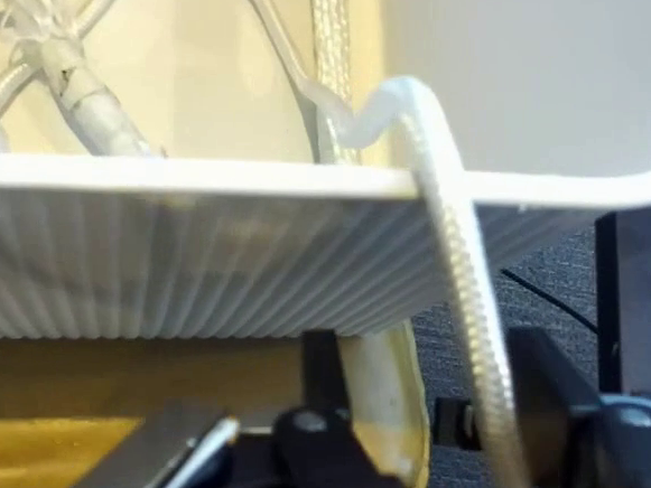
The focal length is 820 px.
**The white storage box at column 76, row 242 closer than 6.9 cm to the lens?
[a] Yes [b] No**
[b] No

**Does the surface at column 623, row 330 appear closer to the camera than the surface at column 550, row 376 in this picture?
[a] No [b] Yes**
[a] No

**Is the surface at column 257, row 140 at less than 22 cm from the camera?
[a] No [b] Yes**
[a] No

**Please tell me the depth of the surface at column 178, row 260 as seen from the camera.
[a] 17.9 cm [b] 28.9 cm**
[a] 17.9 cm

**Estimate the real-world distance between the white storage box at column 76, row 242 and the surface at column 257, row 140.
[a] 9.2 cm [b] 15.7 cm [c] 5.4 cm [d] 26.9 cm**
[b] 15.7 cm

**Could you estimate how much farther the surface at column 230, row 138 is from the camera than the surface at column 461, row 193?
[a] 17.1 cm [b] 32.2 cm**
[a] 17.1 cm

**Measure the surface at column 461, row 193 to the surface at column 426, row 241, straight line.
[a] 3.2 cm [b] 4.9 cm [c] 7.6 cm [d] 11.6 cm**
[a] 3.2 cm

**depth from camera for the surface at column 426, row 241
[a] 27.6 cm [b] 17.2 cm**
[b] 17.2 cm

